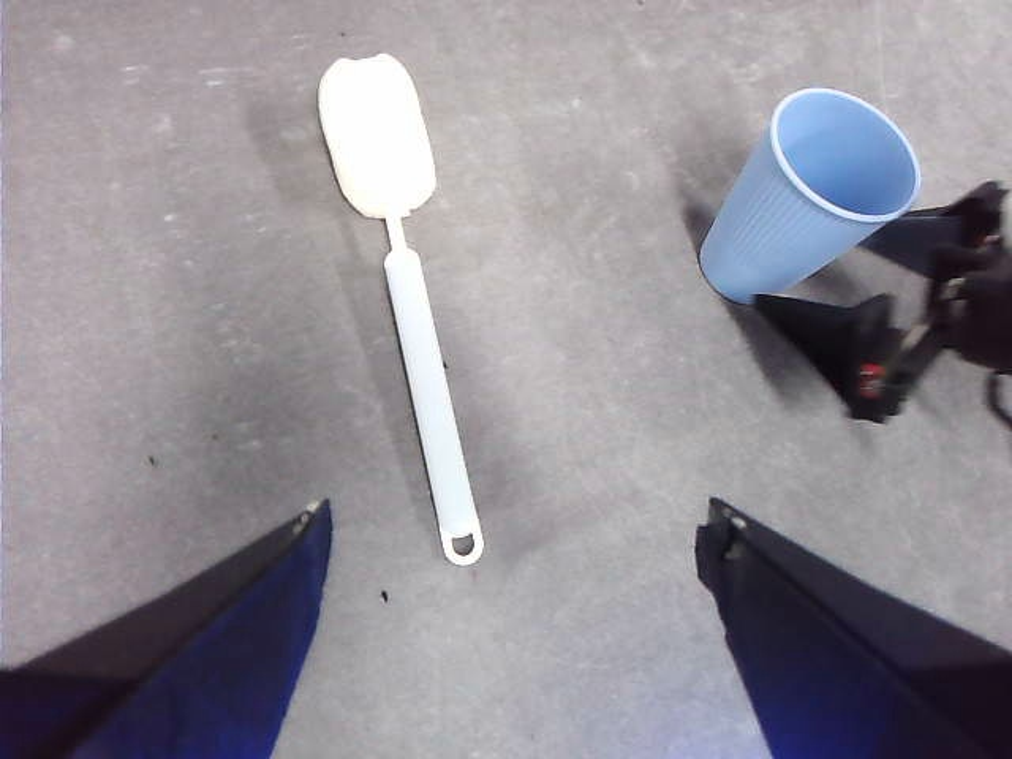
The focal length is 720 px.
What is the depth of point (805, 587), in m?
0.082
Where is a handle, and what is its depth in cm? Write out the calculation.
Location: (462, 538)
Endpoints: (396, 245), (467, 563)
Apparent size = sqrt((467 - 396)**2 + (563 - 245)**2) = 326 px
Real size ~ 16.9 cm
Distance from the camera = focal length * real size / apparent size = 720 * 16.9 / 326 = 37.3 cm
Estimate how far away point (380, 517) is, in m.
0.348
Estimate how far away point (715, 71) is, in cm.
53.6
